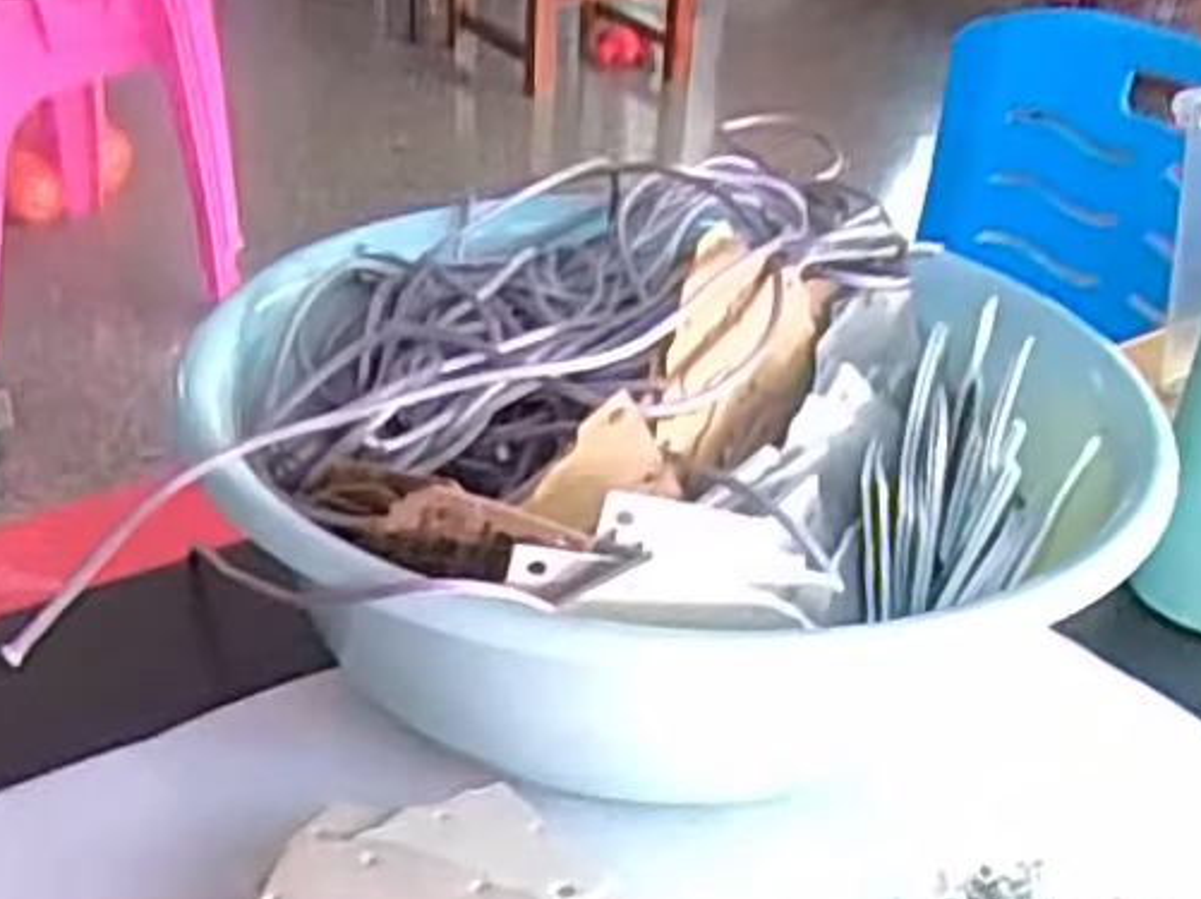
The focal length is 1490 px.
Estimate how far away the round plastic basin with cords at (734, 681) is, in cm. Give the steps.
Edges: (174, 380), (1144, 563)
Real size ≈ 32.5 cm
Apparent size = √((1144 − 174)² + (563 − 380)²) = 987 px
Distance = focal length × real size / apparent size = 1490 × 32.5 / 987 = 49.1 cm
